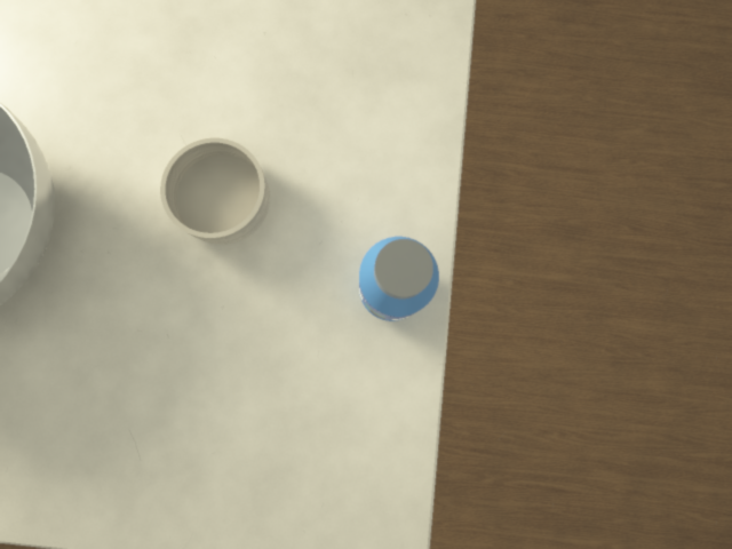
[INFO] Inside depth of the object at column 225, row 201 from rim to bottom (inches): 0.8
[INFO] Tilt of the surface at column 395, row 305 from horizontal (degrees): 62
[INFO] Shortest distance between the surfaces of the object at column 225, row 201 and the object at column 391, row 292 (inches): 3.1
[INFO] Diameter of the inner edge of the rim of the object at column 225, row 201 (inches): 2.5
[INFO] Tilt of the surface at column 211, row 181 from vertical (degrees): 90
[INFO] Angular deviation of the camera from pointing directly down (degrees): 8
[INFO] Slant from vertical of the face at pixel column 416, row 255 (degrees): 90
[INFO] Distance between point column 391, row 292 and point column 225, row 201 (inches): 6.3
